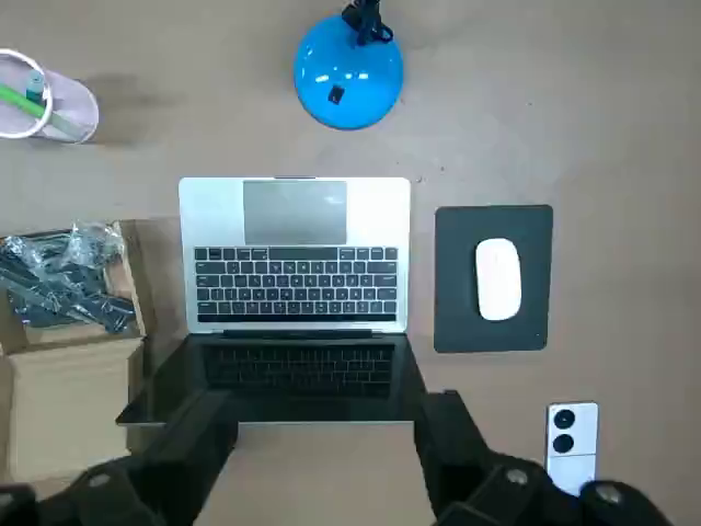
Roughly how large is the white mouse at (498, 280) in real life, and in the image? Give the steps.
Real size ≈ 11.4 cm
Edge pixels: (495, 238), (501, 320)
Size in the image = √((501 − 495)² + (320 − 238)²) = 82 px
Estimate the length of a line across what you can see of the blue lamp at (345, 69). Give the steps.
Real size ≈ 13.8 cm
Edge pixels: (297, 90), (398, 48)
Size in the image = √((398 − 297)² + (90 − 48)²) = 109 px
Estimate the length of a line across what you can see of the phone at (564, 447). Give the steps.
Real size ≈ 7.8 cm
Edge pixels: (545, 447), (596, 449)
Size in the image = √((596 − 545)² + (449 − 447)²) = 51 px
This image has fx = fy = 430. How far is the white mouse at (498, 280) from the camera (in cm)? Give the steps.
Distance from the camera = focal length × real size ÷ size in the image = 430 × 11.4 ÷ 82 = 59.8 cm
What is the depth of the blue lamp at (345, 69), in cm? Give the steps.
Distance from the camera = focal length × real size ÷ size in the image = 430 × 13.8 ÷ 109 = 54.4 cm
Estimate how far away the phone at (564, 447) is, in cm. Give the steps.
Distance from the camera = focal length × real size ÷ size in the image = 430 × 7.8 ÷ 51 = 65.8 cm
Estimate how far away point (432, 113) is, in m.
0.555
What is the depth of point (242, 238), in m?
0.570
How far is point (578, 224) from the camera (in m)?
0.583
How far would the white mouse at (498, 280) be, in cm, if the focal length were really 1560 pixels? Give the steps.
Distance from the camera = focal length × real size ÷ size in the image = 1560 × 11.4 ÷ 82 = 216.9 cm
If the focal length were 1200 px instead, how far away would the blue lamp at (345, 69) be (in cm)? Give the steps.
Distance from the camera = focal length × real size ÷ size in the image = 1200 × 13.8 ÷ 109 = 151.9 cm
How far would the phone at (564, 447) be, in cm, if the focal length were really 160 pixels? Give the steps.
Distance from the camera = focal length × real size ÷ size in the image = 160 × 7.8 ÷ 51 = 24.5 cm
